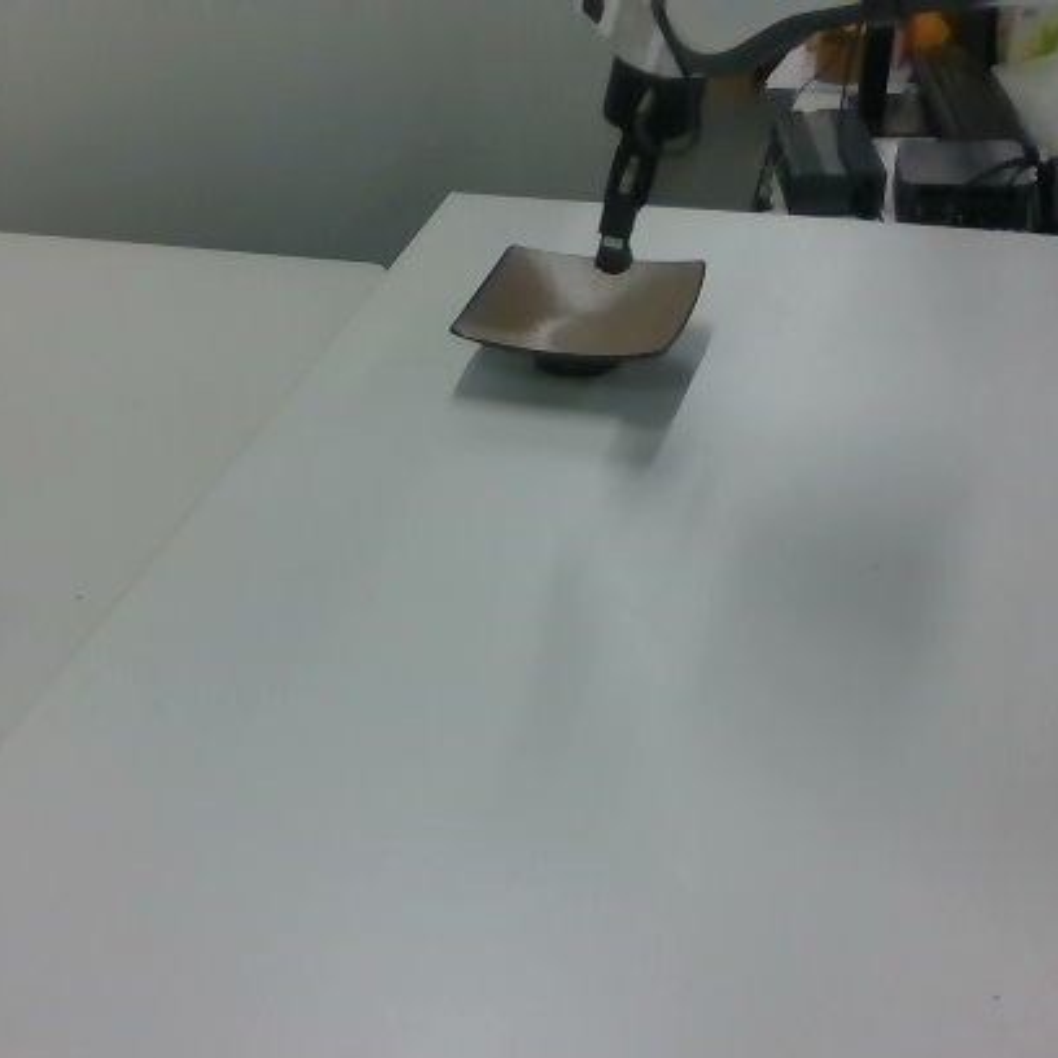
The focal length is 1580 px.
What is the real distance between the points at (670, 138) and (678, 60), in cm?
6.9
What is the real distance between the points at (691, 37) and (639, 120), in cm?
17.1
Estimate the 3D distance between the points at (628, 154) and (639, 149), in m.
0.010
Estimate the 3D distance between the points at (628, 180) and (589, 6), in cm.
14.0
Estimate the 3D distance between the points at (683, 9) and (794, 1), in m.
0.075
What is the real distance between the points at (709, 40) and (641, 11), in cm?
13.9
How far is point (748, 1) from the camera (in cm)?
103.1
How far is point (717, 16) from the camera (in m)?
1.045
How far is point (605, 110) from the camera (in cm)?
125.9
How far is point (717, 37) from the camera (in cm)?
105.3
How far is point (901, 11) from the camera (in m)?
0.989
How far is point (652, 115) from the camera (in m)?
1.230
